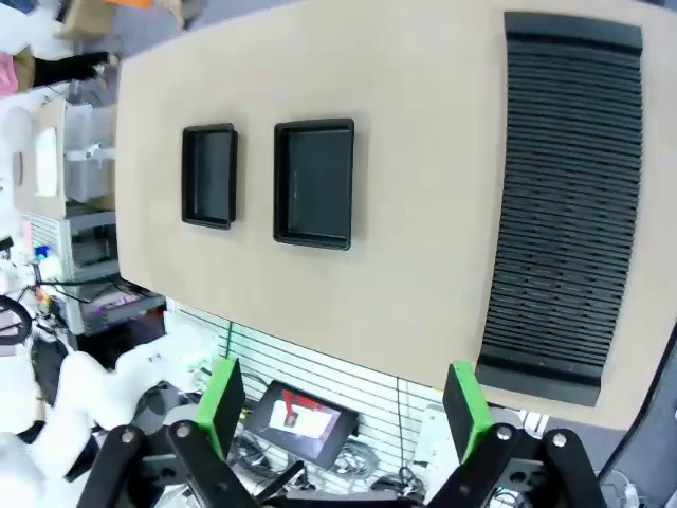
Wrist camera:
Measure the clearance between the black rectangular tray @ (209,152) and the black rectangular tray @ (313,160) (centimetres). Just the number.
9.1

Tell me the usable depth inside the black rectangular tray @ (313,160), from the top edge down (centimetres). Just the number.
2.8

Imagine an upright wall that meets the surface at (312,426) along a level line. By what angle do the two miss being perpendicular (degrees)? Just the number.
56

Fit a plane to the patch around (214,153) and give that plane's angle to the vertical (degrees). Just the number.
89

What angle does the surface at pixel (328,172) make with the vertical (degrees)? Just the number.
89

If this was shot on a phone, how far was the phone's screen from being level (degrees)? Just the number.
31

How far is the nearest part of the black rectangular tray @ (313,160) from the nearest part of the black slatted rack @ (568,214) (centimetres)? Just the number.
20.6

